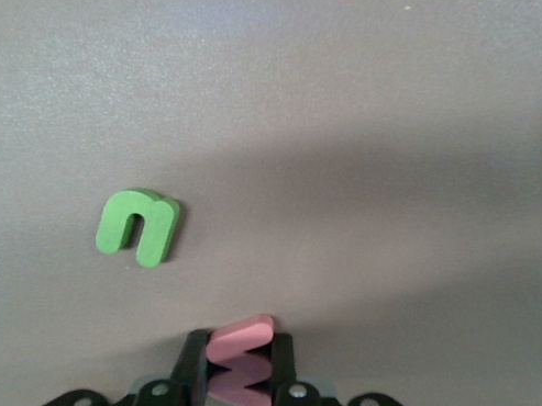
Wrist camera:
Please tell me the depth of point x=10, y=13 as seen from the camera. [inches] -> Close to 5.5 in.
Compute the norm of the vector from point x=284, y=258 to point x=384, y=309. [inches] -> Roughly 1.6 in in a straight line.
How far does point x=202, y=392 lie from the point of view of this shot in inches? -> Roughly 5.8 in from the viewpoint.
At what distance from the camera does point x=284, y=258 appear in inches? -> Looks like 5.9 in.
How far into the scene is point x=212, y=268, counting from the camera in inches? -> It's 6.0 in away.
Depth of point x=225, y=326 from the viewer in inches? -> 6.1 in.
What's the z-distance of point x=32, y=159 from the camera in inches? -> Looks like 5.8 in.
